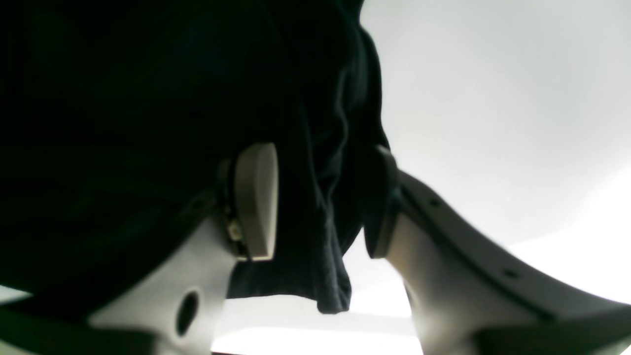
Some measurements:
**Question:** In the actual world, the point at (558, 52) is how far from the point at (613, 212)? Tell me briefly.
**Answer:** About 142 millimeters.

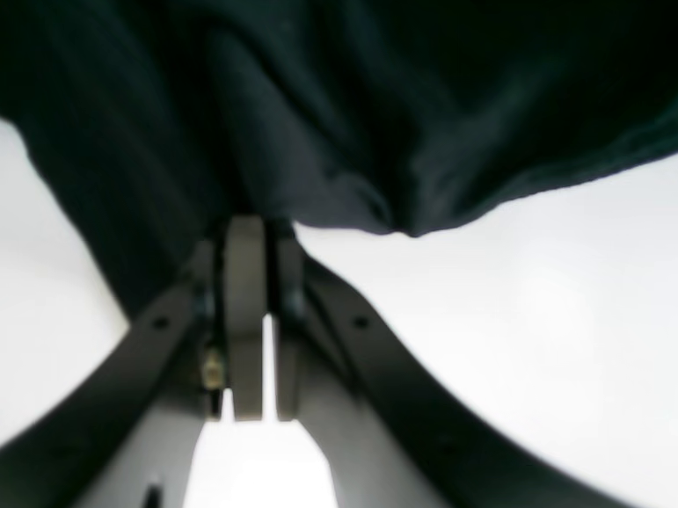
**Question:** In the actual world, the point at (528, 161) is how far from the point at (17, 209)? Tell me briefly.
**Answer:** About 205 millimeters.

